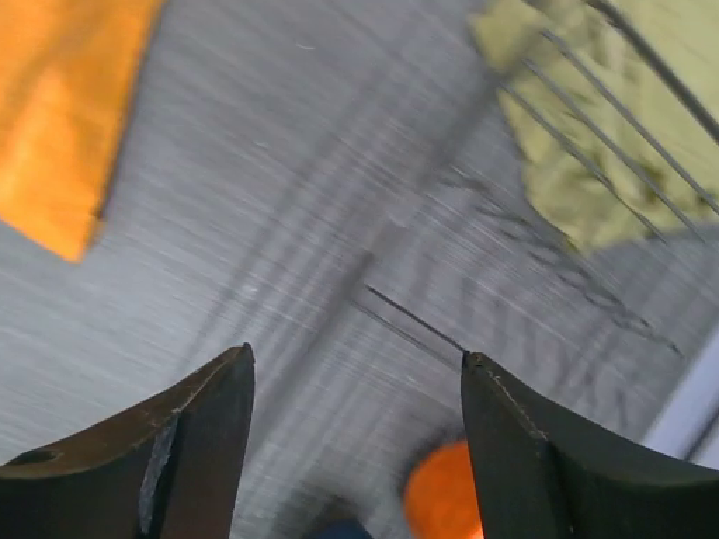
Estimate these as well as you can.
<question>Is the rack near (673, 114) closer to the image's left edge than to its right edge?</question>
<answer>no</answer>
<question>To measure how far the orange mug near (455, 527) is from the gripper, holding the tape's zero end at the gripper, which way would the tape run as seen from the camera, right or left?</question>
<answer>right</answer>
